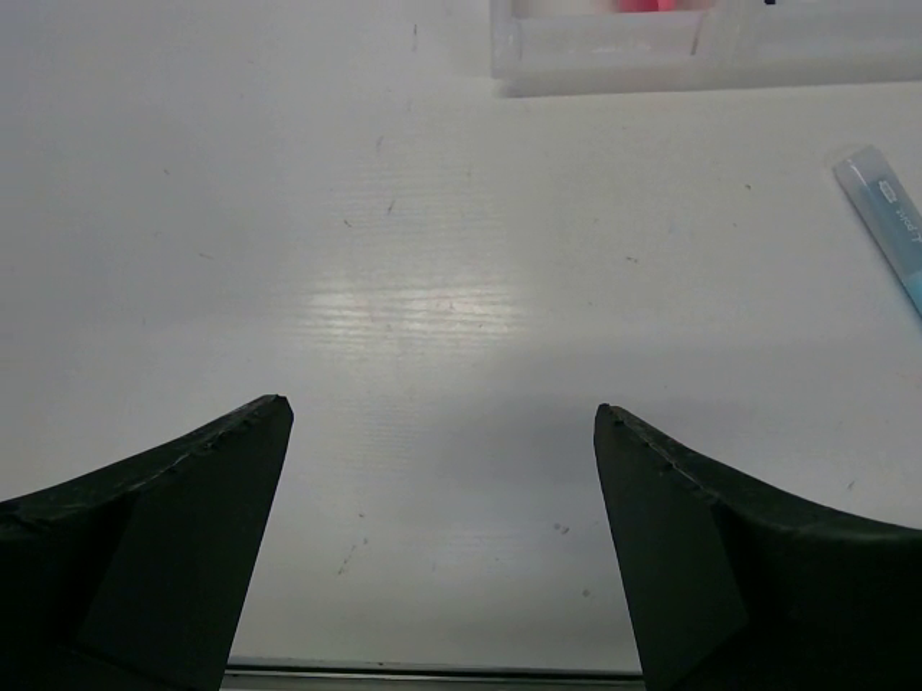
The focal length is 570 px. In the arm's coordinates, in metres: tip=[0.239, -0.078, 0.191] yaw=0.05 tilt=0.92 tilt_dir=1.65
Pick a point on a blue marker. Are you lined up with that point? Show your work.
Blue marker: pixel (866, 176)
Going straight down, the gripper lands at: (464, 390)
Gap right in the picture ~ 0.219 m
Gap up in the picture ~ 0.119 m
Picture right, in the arm's axes = (cos(yaw), sin(yaw)) = (cos(0.05), sin(0.05)) = (0.999, 0.050)
Picture up, in the arm's axes = (-sin(yaw), cos(yaw)) = (-0.050, 0.999)
Move = gap right * picture right + gap up * picture up = 0.219 * (0.999, 0.050) + 0.119 * (-0.050, 0.999) = (0.213, 0.130) m
Goal = tip + move = (0.239, -0.078) + (0.213, 0.130) = (0.452, 0.052) m
Distance to move = sqrt(0.213**2 + 0.130**2) = 0.250 m
Lined up (within 0.02 m)? 0.250 >= 0.02, so no
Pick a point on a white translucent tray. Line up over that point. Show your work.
White translucent tray: pixel (735, 43)
Going straight down, the gripper lands at: (464, 390)
Gap right in the picture ~ 0.139 m
Gap up in the picture ~ 0.179 m
Picture right, in the arm's axes = (cos(yaw), sin(yaw)) = (cos(0.05), sin(0.05)) = (0.999, 0.050)
Picture up, in the arm's axes = (-sin(yaw), cos(yaw)) = (-0.050, 0.999)
Move = gap right * picture right + gap up * picture up = 0.139 * (0.999, 0.050) + 0.179 * (-0.050, 0.999) = (0.130, 0.186) m
Goal = tip + move = (0.239, -0.078) + (0.130, 0.186) = (0.369, 0.108) m
Distance to move = sqrt(0.130**2 + 0.186**2) = 0.227 m
Lined up before moving (within 0.02 m)? 0.227 >= 0.02, so no
